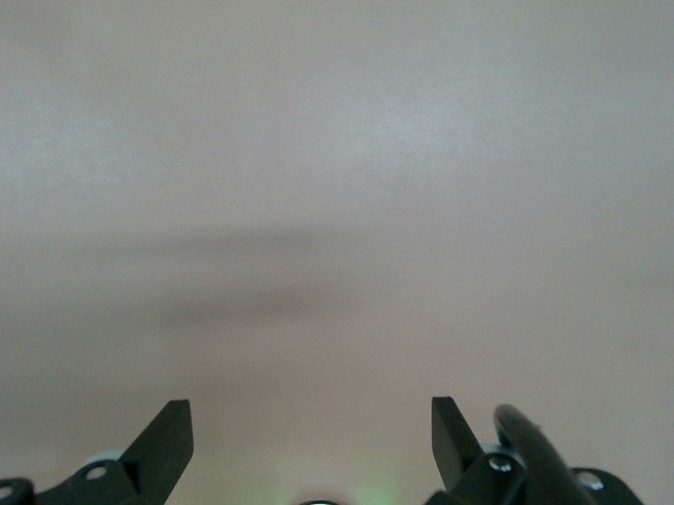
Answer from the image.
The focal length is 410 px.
point (240,350) depth value - 638 mm
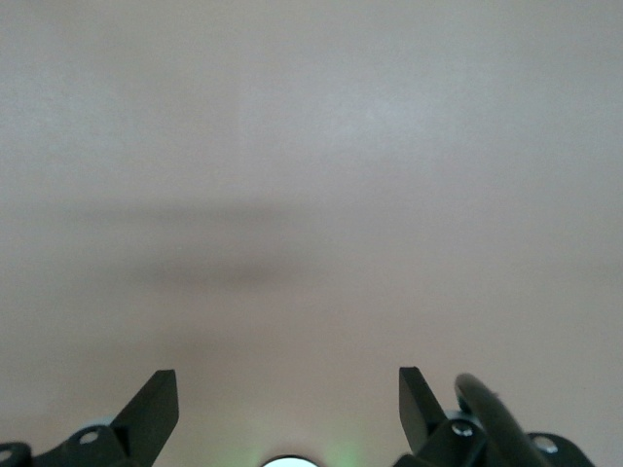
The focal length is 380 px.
point (495,442) depth value - 101 mm
